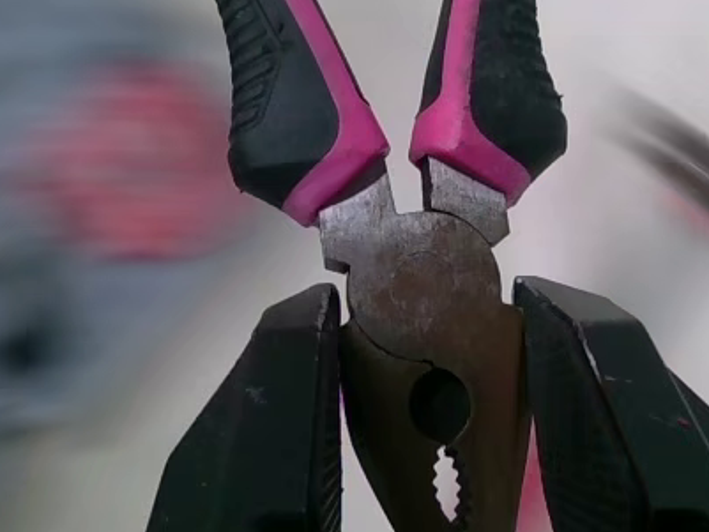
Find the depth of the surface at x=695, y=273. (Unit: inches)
9.5in
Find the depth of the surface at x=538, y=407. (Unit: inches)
3.5in
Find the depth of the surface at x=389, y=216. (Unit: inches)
3.6in
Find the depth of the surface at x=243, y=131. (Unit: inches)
3.6in
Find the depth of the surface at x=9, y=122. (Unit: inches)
8.9in
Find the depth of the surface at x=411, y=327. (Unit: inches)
3.5in
